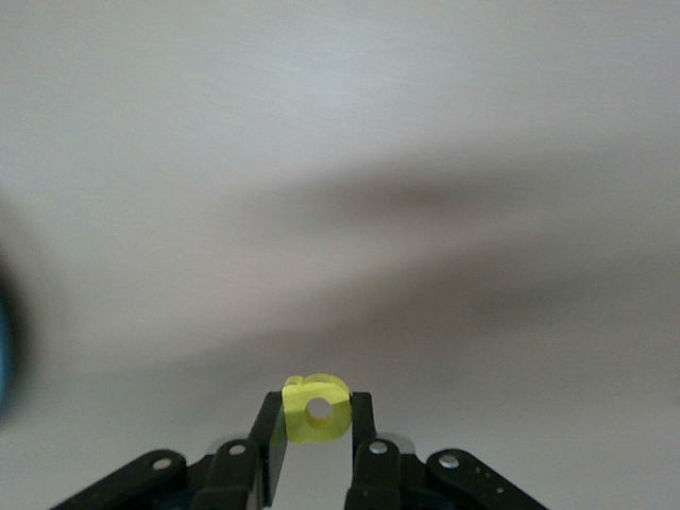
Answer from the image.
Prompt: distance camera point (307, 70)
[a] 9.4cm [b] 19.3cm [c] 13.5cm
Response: b

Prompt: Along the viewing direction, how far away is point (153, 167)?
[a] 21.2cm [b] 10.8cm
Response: a

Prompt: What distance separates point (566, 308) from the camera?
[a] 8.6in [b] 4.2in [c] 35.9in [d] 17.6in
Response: a

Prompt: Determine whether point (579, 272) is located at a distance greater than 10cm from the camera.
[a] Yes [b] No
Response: a

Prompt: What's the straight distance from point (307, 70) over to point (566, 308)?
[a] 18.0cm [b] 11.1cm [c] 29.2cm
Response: a

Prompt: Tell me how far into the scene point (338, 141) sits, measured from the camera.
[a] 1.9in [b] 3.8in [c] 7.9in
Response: c

